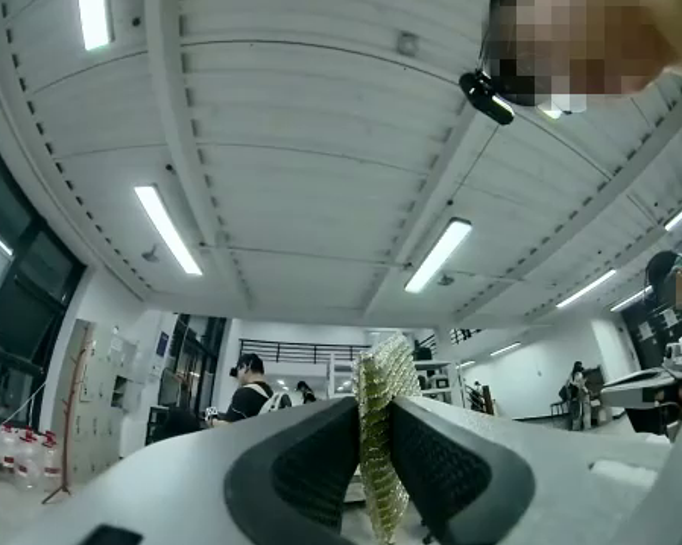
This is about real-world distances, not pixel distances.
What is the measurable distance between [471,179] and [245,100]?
184.9 centimetres

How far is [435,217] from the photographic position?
2143mm

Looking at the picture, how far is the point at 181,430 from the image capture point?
154.3cm

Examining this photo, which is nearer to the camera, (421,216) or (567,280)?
(421,216)

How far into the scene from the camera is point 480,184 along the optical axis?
175.9 centimetres

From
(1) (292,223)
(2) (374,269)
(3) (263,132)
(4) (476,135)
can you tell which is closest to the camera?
(4) (476,135)

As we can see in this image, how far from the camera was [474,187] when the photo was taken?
1791mm

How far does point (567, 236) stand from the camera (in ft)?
6.512

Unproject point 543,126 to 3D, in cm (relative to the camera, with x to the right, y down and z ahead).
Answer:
(151.1, -117.5, 121.2)

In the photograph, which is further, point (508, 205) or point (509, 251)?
point (509, 251)

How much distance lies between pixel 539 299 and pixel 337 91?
4970 millimetres

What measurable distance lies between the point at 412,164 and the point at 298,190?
0.972m

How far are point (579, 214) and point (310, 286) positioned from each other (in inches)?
142.25

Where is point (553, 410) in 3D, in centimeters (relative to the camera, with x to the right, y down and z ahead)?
(508.5, 341.1, 363.4)

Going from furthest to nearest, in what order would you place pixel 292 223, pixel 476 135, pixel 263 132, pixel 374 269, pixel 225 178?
pixel 374 269 → pixel 292 223 → pixel 225 178 → pixel 263 132 → pixel 476 135

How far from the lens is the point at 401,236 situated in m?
2.285

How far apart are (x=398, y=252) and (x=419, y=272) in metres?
0.310

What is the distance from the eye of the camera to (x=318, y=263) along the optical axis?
2831mm

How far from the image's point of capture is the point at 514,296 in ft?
11.446

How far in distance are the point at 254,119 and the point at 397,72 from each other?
0.985 meters

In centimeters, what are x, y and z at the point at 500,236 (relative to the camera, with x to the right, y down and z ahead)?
(183.7, -44.8, 228.1)

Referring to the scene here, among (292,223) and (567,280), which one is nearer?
(292,223)

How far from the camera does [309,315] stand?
384.3 cm
